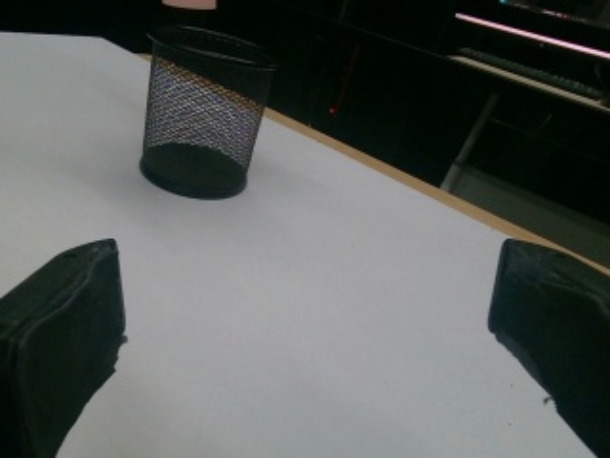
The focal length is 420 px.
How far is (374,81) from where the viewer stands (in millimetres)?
1757

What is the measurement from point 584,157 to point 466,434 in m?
1.616

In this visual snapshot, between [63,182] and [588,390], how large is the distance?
28.2 cm

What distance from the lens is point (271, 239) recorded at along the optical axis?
274 mm

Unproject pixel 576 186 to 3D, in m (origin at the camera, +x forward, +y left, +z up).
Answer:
(1.534, -0.954, 0.151)

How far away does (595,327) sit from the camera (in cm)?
6.9

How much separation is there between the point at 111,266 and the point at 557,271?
8.4 cm

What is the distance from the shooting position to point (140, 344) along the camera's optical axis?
17.3cm

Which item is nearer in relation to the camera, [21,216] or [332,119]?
[21,216]

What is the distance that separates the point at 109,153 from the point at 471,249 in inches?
11.79

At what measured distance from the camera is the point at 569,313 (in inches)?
2.90

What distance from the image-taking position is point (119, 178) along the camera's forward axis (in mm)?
281

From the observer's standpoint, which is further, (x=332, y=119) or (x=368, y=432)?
(x=332, y=119)

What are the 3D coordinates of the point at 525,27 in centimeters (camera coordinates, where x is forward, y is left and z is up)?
(141.2, -71.9, 66.0)

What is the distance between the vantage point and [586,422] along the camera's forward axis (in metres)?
0.071

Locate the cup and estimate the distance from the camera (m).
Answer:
(203, 115), 0.262 m

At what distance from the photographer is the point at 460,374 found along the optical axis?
0.717 ft

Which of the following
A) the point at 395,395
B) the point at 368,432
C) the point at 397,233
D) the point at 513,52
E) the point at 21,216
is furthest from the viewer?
the point at 513,52
